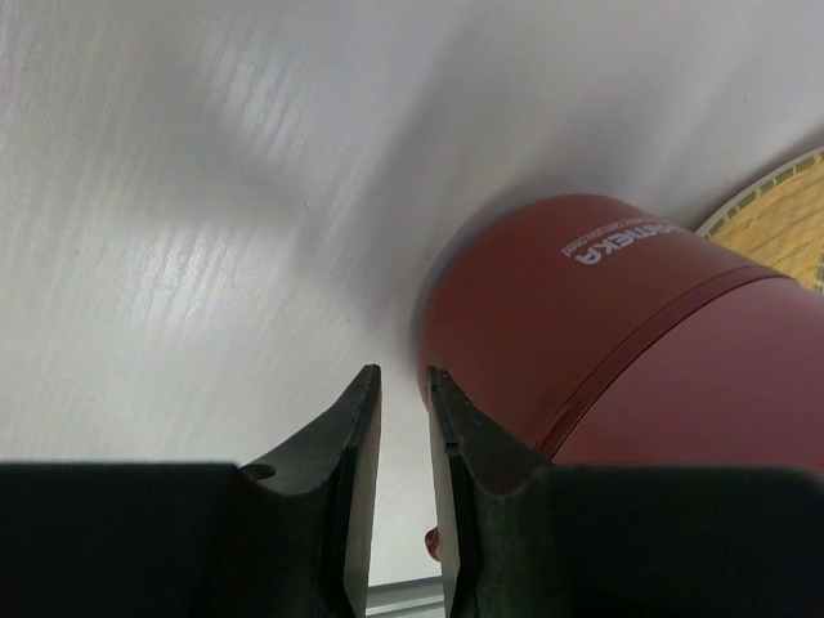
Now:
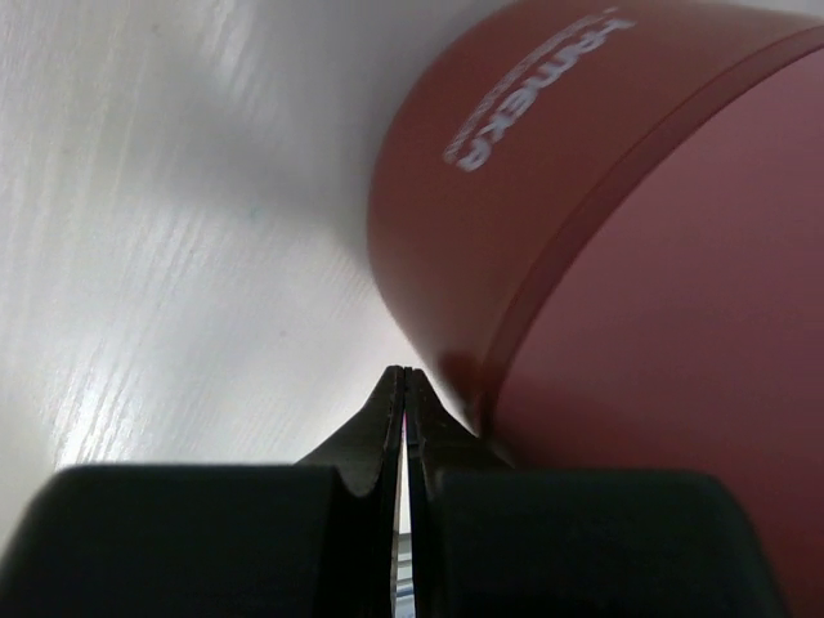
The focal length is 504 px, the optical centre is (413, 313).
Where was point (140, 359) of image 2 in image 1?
[256, 431]
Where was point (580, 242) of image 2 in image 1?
[624, 365]
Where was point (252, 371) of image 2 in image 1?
hidden
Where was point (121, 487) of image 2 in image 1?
on the gripper
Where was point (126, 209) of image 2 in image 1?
[269, 320]
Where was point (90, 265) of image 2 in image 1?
[236, 362]
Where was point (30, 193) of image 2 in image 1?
[209, 313]
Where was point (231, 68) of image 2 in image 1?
[355, 221]
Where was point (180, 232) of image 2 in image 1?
[302, 334]
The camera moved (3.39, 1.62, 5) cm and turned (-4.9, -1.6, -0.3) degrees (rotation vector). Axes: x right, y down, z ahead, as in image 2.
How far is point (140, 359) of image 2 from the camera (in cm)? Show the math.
In image 1: (256, 431)
Lens distortion: small
Without the rotation = (256, 431) rotated by (4.9, 1.6, 0.3) degrees = (273, 385)
Disparity in x = 273 - 140 = 133 px
Pixels from centre = 273 - 413 = -140 px
Depth = (focal length × move right - pixels from centre × move ahead) / disparity = (504 × 3.39 - (-140) × 5) / 133 = (1708.56 - (-700)) / 133 = 2408.56 / 133 = 18.1 cm
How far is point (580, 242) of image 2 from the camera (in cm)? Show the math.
In image 1: (624, 365)
Lens distortion: small
Without the rotation = (624, 365) rotated by (4.9, 1.6, 0.3) degrees = (639, 323)
Disparity in y = 323 - 242 = 81 px
Pixels from centre = 323 - 313 = 10 px
Depth = (focal length × move down - pixels from centre × move ahead) / disparity = (504 × 1.62 - 10 × 5) / 81 = (816.48 - 50) / 81 = 766.48 / 81 = 9.5 cm
